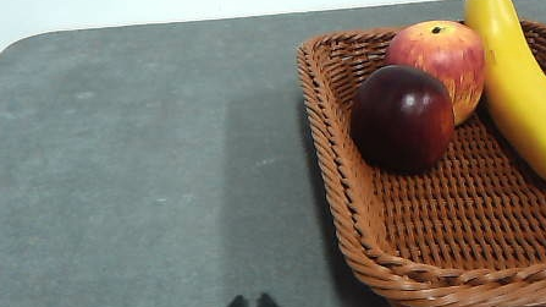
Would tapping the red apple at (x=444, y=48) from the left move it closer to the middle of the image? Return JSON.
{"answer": "no"}
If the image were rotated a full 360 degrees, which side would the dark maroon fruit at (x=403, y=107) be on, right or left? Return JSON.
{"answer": "right"}
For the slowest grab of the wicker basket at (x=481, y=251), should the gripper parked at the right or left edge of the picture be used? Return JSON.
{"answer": "left"}
